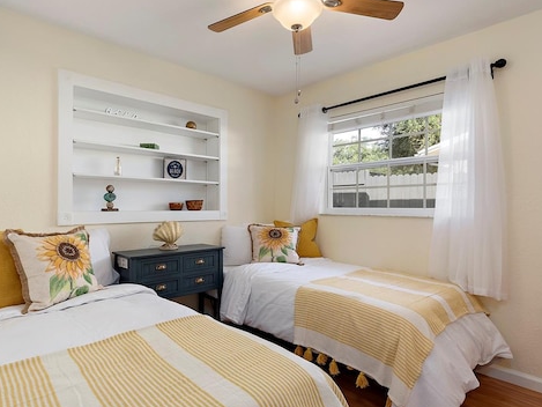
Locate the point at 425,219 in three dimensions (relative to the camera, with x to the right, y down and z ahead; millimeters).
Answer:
(1277, 132, 2880)

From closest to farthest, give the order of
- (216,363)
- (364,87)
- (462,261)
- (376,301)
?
(216,363), (376,301), (462,261), (364,87)

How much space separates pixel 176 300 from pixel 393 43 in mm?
2910

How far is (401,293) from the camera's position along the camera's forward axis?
2.26m

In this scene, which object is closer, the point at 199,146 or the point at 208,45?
the point at 208,45

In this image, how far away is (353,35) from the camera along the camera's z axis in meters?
2.62

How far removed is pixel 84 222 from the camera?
2.52m

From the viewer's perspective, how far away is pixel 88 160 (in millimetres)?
2691

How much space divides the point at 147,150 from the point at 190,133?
0.54 meters

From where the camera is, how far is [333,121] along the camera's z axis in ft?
11.6

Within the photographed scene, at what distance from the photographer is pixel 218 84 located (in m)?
3.48

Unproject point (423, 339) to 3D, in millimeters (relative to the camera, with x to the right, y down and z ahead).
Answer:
(801, 720, 1826)

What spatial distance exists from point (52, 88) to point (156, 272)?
1.55 meters

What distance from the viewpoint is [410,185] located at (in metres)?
3.06

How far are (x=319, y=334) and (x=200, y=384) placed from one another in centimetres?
130

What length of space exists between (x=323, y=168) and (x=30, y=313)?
275 centimetres

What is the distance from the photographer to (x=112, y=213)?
2.69 m

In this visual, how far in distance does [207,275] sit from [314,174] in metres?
1.52

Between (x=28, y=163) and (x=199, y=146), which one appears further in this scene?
(x=199, y=146)

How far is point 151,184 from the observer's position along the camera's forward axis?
3080mm

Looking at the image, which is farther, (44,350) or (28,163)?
(28,163)

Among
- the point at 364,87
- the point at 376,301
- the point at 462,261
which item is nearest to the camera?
the point at 376,301

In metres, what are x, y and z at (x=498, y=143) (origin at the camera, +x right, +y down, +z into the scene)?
(1.60, -0.42, 2.48)
